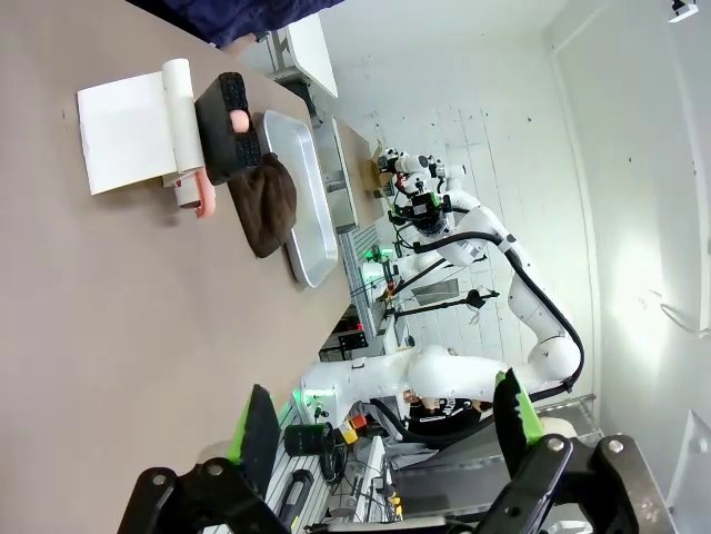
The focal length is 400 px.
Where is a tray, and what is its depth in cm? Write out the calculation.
Position in the image: (284, 136)
Endpoints: (279, 114), (322, 281)
Span in the image = √((322 − 279)² + (281 − 114)²) = 172 px
Physical span ≈ 36.8 cm
Distance = focal length × physical span ÷ span in the image = 400 × 36.8 ÷ 172 = 85.6 cm
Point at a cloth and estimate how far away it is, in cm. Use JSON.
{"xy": [262, 191], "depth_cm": 61.7}
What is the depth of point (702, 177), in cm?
156.8
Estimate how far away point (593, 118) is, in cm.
281.9
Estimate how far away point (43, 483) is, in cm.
19.3
